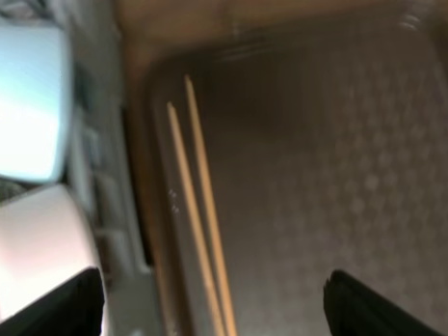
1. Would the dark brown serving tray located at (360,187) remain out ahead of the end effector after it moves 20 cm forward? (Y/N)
N.
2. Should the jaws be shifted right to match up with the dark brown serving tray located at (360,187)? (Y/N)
Y.
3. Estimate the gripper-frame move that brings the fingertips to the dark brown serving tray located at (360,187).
Right by 12.9 cm, down by 5.9 cm, forward by 17.1 cm.
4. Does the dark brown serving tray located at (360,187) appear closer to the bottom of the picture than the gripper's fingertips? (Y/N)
N.
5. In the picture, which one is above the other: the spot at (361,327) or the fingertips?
The fingertips.
